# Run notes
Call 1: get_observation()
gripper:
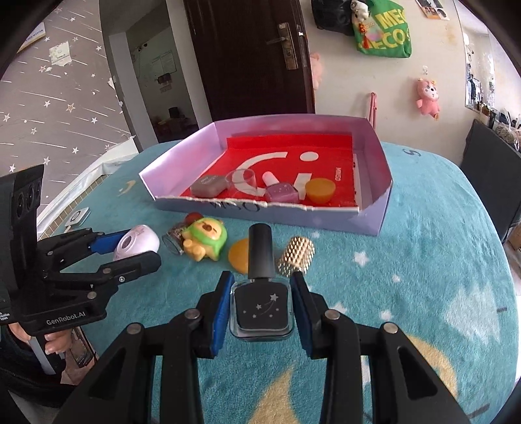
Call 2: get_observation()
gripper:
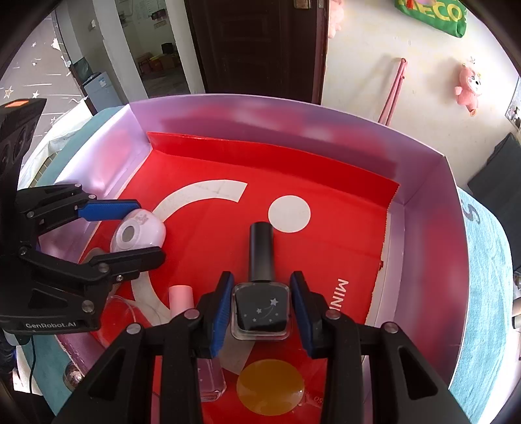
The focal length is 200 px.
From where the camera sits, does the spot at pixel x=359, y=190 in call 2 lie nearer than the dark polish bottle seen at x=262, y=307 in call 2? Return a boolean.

False

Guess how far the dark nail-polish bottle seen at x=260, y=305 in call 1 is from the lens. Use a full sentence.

From the lens, the dark nail-polish bottle seen at x=260, y=305 in call 1 is about 9.7 cm away.

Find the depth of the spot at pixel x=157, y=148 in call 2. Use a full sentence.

The z-distance from the camera to the spot at pixel x=157, y=148 in call 2 is 19.2 cm.

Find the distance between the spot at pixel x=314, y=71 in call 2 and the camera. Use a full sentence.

The picture puts the spot at pixel x=314, y=71 in call 2 at a depth of 54.5 cm.

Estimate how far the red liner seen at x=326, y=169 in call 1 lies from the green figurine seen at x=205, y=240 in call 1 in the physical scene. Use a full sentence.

Between the green figurine seen at x=205, y=240 in call 1 and the red liner seen at x=326, y=169 in call 1, the distance is 20.5 cm.

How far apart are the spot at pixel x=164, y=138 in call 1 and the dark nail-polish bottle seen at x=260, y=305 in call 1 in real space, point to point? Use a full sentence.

The distance separating the spot at pixel x=164, y=138 in call 1 and the dark nail-polish bottle seen at x=260, y=305 in call 1 is roughly 455.3 cm.

